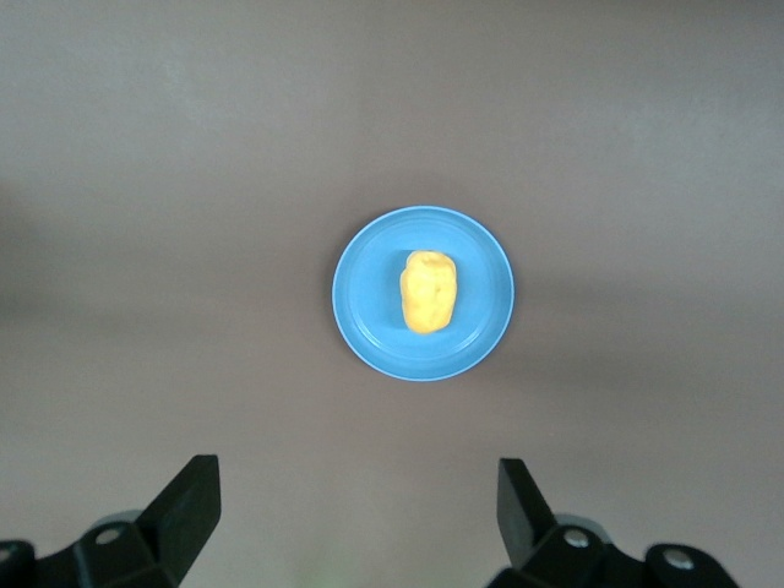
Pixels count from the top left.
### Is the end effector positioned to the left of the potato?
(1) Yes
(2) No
1

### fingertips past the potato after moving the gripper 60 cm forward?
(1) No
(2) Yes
2

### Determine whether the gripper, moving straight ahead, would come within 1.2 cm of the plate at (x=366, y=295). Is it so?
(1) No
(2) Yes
1

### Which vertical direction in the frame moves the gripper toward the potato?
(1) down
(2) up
2

